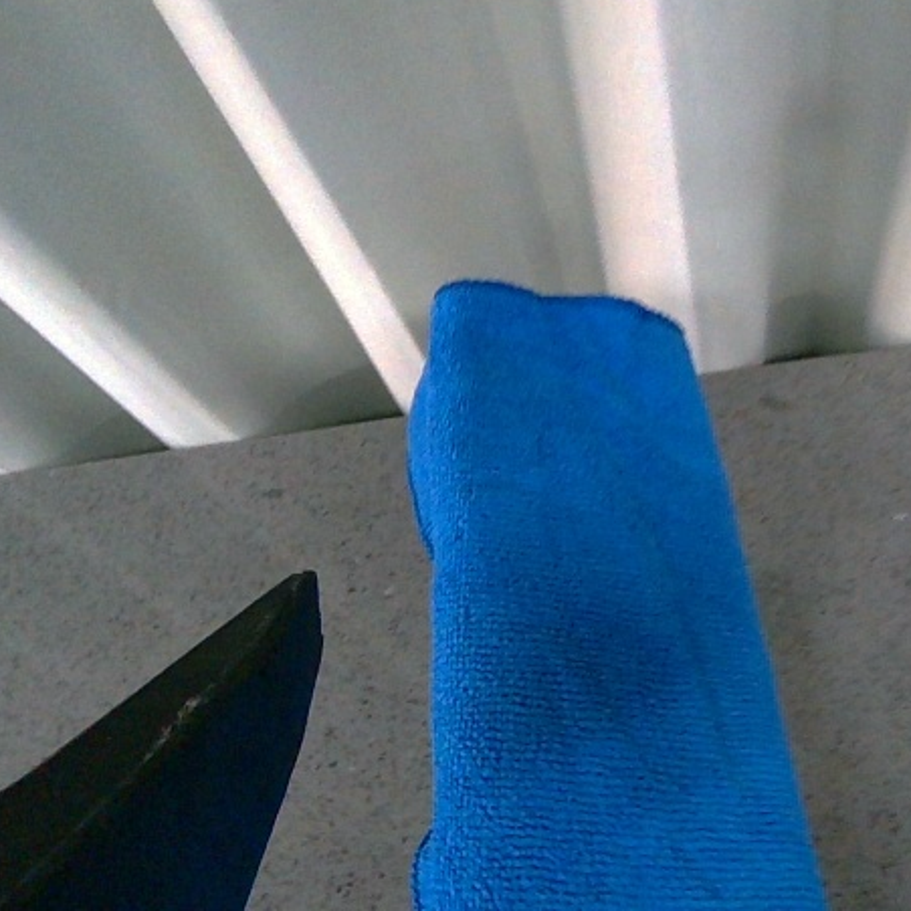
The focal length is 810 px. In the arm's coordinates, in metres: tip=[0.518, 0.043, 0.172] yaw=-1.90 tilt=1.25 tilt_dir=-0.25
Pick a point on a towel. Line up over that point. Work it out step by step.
Towel: pixel (546, 774)
Where the gripper would land: (710, 865)
Error right in the image ≈ -0.037 m
Error up in the image ≈ 0.018 m
Image right, in the arm's axes = (cos(yaw), sin(yaw)) = (cos(-1.90), sin(-1.90)) = (-0.323, -0.946)
Image up, in the arm's axes = (-sin(yaw), cos(yaw)) = (0.946, -0.323)
Move = error right × image right + error up × image up = -0.037 × (-0.323, -0.946) + 0.018 × (0.946, -0.323) = (0.029, 0.029) m
Goal = tip + move = (0.518, 0.043) + (0.029, 0.029) = (0.547, 0.072) m
Length of the move = √(0.029² + 0.029²) = 0.041 m
Already lined up (within 0.02 m)? 0.041 ≥ 0.02, so no
